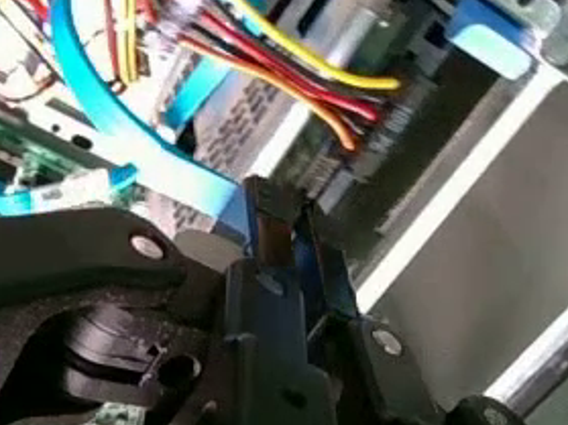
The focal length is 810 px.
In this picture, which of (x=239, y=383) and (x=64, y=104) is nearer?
(x=239, y=383)

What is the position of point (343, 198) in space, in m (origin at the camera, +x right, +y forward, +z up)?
(0.013, 0.184, 0.003)

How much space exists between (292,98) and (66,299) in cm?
9.7

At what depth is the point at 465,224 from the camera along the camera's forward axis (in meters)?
0.28

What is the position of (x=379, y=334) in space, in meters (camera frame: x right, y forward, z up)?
(0.015, 0.130, -0.020)

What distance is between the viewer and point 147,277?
10.6 cm

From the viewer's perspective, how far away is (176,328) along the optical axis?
11.0cm

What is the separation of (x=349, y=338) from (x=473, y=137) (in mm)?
74

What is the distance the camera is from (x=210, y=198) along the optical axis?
0.521ft

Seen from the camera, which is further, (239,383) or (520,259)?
(520,259)

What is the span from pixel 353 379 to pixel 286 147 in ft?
0.25

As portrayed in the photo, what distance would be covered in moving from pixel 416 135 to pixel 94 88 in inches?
2.77

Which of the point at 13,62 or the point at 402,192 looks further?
the point at 13,62

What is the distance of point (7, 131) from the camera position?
308 millimetres

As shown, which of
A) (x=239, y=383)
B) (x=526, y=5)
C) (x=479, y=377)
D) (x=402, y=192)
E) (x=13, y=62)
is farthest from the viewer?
(x=13, y=62)

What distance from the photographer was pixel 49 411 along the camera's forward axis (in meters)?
0.10

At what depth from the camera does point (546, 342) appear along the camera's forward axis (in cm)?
19.6

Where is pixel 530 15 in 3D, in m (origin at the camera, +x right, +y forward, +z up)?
(0.047, 0.164, 0.038)

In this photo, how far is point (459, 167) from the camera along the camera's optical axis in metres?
0.18

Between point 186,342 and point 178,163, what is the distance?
0.05 m

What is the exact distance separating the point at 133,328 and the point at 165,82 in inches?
7.22

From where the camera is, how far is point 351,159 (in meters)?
0.17

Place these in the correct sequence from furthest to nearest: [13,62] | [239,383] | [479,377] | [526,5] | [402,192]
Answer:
[13,62], [479,377], [402,192], [526,5], [239,383]
